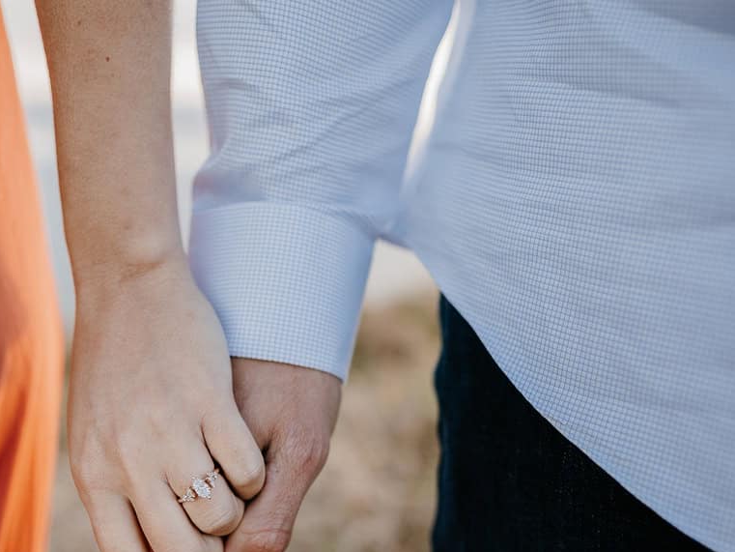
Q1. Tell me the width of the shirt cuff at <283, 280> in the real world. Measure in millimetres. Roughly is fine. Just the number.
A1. 86

